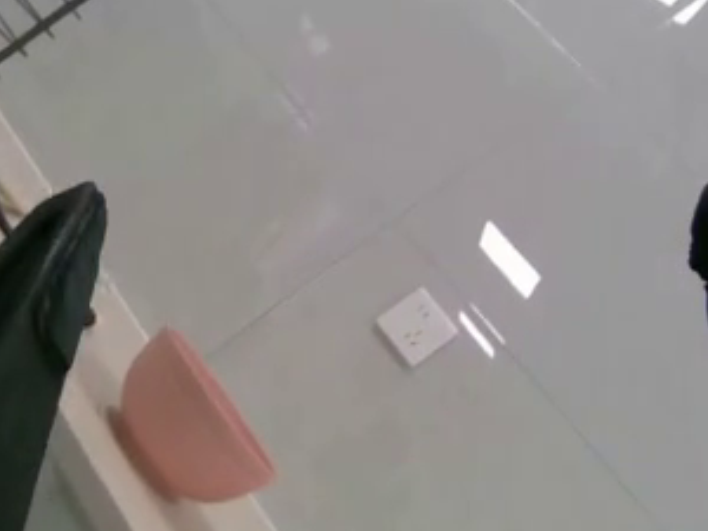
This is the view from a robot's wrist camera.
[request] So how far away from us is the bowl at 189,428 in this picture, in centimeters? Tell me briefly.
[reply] Roughly 54.4 cm.
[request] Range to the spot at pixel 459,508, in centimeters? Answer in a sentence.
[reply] That's 102.2 cm.
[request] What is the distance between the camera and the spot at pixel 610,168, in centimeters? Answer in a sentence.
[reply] The camera is 117.3 cm from the spot at pixel 610,168.
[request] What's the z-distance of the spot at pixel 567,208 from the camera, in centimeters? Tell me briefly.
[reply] Around 115.3 cm.
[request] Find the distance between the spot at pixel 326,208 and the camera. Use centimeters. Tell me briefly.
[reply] Maybe 116.3 cm.
